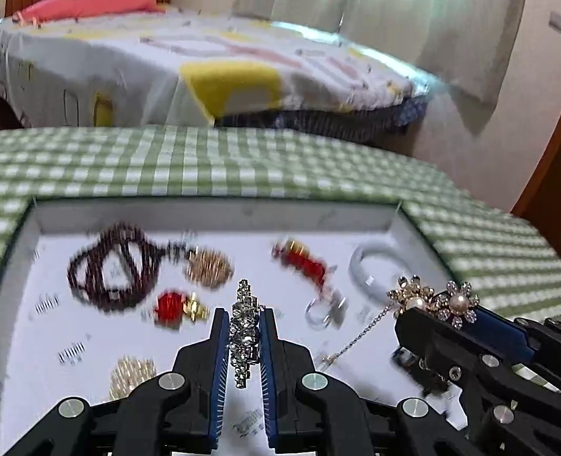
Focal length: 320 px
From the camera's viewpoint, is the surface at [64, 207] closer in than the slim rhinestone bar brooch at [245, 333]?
No.

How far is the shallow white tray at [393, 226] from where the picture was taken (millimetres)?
313

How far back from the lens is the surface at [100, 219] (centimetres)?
21.8

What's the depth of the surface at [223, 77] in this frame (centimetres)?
46.6

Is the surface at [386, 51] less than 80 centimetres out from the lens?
No.

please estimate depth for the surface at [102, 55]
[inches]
19.5

